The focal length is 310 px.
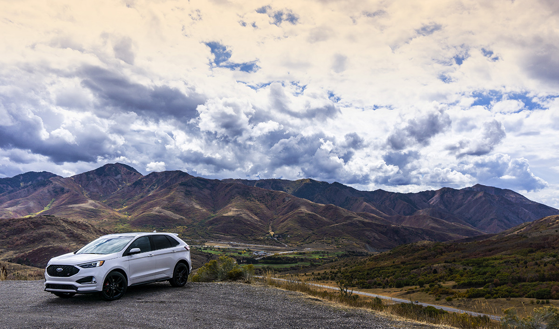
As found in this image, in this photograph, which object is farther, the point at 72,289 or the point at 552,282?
the point at 552,282

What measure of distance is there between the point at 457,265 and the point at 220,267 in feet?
259

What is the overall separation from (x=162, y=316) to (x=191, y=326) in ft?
4.37

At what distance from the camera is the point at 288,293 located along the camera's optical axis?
13.3 m

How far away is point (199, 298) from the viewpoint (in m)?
11.5

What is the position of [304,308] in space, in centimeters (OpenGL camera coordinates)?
(85, -492, -1054)

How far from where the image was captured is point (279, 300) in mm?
11789

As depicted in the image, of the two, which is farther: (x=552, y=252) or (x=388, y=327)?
(x=552, y=252)

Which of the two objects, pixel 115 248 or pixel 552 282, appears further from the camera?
pixel 552 282

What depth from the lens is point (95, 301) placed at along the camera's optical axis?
10422 millimetres

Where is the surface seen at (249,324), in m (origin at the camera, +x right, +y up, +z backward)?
(-0.82, -4.41, -8.54)

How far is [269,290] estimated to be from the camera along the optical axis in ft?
46.0

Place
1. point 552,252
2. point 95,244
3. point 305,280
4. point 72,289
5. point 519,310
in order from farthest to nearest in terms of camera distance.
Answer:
point 552,252 > point 519,310 > point 305,280 > point 95,244 > point 72,289

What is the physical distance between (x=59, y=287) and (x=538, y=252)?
96.2 metres

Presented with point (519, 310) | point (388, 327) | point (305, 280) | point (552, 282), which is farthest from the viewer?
point (552, 282)

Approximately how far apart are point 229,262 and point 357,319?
11.4m

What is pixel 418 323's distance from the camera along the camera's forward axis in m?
9.42

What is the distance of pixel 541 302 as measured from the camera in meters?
41.7

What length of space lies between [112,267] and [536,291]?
5792 cm

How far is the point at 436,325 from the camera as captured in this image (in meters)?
9.17

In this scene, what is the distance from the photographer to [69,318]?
8.45 m

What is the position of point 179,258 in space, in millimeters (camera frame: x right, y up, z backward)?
(-4235, -4008, -13125)

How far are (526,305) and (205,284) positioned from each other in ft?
160
